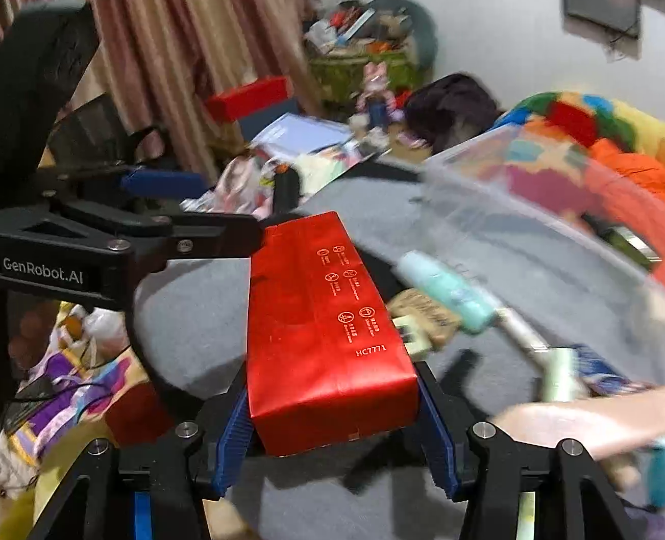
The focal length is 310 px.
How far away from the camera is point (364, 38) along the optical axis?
1448 mm

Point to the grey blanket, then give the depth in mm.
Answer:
[349, 503], 110 mm

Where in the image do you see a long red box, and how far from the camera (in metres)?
(323, 320), 0.115 metres

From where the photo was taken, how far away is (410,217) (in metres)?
0.256

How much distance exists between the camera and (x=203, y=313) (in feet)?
0.654

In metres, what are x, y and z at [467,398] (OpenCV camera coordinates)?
(0.070, 0.066, 0.144)

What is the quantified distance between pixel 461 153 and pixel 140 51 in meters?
1.759

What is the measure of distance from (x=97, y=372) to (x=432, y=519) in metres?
0.535

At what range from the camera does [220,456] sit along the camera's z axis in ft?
0.213

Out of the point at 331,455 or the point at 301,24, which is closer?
the point at 331,455

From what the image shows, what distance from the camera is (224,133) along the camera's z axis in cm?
103.5

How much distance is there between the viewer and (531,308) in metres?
0.180

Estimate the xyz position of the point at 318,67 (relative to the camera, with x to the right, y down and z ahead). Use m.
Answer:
(-0.086, -1.246, 1.647)

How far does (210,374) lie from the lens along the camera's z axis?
0.164 metres

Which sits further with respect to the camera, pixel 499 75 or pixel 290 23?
pixel 290 23

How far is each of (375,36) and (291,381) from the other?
6.344 feet

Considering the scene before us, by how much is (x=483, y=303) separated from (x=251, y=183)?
0.653 metres

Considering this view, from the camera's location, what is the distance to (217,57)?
1.340 m

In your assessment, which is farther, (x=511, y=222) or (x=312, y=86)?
(x=312, y=86)
